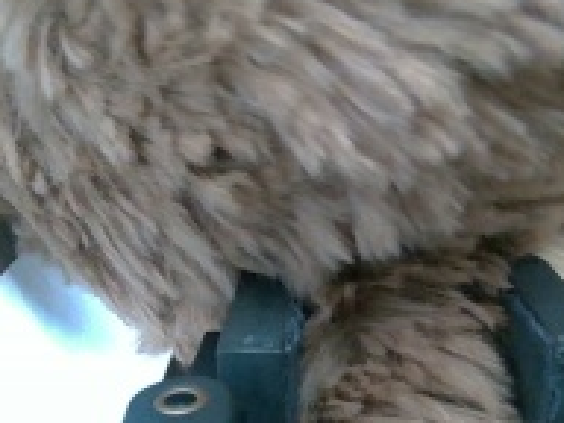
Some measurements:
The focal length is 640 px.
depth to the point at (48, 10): 3.1 in
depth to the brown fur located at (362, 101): 2.8 in
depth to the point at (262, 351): 2.9 in
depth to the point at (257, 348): 2.9 in
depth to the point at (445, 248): 3.4 in
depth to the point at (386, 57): 2.7 in
